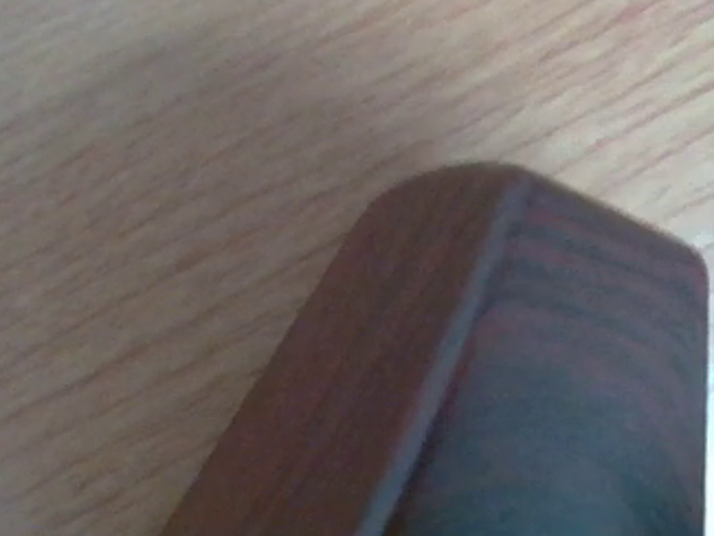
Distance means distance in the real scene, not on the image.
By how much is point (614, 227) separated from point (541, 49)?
0.040m

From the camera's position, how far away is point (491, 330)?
0.081m

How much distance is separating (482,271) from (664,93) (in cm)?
6.0

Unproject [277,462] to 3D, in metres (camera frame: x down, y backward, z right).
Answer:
(0.021, -0.094, -0.009)

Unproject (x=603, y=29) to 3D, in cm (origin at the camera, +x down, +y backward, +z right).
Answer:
(-3.4, -12.4, 3.5)

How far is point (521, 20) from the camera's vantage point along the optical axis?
0.122 metres

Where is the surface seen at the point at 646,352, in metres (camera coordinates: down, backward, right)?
(0.009, -0.089, 0.029)

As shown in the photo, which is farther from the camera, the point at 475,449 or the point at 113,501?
the point at 113,501

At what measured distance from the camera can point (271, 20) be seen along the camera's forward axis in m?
0.115

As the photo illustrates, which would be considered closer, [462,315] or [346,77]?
[462,315]

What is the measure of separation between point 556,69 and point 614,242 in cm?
4.0

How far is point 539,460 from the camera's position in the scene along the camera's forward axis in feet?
0.258

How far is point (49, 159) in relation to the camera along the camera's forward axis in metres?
0.111

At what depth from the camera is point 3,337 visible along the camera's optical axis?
4.40 inches

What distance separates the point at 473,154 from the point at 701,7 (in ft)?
0.131

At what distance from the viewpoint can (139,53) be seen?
0.366 ft

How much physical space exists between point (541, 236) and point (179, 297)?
0.170 ft

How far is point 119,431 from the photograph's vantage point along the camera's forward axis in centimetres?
11.6

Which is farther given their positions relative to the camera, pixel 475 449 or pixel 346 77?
pixel 346 77

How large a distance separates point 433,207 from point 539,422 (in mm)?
30

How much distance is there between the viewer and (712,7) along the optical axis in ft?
0.418
